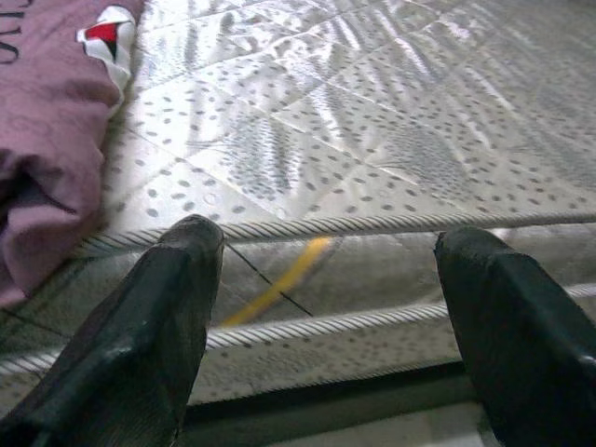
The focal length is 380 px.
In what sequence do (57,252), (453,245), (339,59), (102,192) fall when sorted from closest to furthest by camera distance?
(453,245) < (57,252) < (102,192) < (339,59)

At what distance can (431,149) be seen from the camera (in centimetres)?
35.1

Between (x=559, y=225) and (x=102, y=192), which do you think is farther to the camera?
(x=559, y=225)

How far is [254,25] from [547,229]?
40.2 centimetres

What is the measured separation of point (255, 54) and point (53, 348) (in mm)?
343

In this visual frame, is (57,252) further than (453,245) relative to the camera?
Yes

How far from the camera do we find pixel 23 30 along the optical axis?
0.314 meters

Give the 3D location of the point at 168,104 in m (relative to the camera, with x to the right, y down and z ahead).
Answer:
(-0.112, -0.098, 0.326)

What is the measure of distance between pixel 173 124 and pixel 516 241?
0.289 meters

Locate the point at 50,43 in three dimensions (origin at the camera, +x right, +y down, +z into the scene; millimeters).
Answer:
(-197, -140, 303)

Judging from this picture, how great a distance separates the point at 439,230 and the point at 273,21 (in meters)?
0.372

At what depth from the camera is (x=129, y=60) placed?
14.34 inches

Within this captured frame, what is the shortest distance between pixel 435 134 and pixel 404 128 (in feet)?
0.103

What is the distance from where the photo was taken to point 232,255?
9.33 inches

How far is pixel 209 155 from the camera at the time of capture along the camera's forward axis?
0.289 meters

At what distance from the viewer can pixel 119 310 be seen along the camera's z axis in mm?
60

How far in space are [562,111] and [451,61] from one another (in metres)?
0.149

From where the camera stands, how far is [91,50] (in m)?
0.293

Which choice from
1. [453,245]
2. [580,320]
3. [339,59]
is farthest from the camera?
[339,59]

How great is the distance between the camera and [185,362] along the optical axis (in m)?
0.074

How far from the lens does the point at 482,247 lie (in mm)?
82

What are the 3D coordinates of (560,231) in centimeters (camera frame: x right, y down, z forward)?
(21.3, 1.0, 30.9)
